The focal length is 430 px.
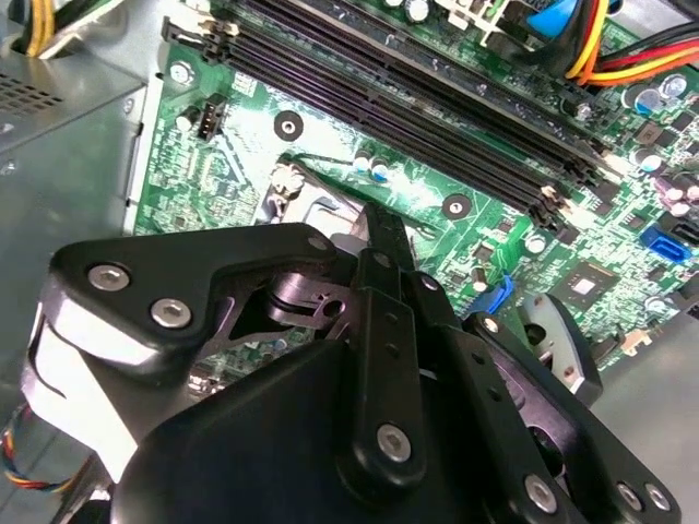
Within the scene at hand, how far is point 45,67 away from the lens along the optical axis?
148 mm

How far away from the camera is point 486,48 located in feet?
0.476

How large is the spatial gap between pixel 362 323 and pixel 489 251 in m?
0.117

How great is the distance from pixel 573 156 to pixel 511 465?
12.0 cm

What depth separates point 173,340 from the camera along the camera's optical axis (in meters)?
0.066

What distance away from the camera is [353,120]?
0.158 metres

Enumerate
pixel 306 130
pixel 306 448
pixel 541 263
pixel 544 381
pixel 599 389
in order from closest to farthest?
pixel 306 448 → pixel 544 381 → pixel 599 389 → pixel 306 130 → pixel 541 263

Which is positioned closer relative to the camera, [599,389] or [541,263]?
[599,389]

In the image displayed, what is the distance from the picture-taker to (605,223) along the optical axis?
177 millimetres

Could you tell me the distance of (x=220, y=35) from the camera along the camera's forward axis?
13.9 cm

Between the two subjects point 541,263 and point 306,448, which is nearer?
point 306,448

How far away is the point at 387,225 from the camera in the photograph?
0.511 ft

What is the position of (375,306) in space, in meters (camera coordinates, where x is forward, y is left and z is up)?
(0.095, -0.006, -0.010)

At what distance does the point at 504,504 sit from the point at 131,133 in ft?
0.610

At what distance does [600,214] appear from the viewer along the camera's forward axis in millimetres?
175

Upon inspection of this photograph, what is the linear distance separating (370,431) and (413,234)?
0.126 meters

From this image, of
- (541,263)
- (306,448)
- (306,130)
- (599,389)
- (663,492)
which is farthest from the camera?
(541,263)

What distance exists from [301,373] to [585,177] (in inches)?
5.05

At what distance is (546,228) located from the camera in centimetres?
16.5

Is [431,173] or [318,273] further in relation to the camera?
[431,173]

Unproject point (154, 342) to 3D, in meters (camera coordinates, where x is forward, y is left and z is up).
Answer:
(0.065, 0.029, -0.012)

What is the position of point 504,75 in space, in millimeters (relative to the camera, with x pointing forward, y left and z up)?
(149, -54, 64)
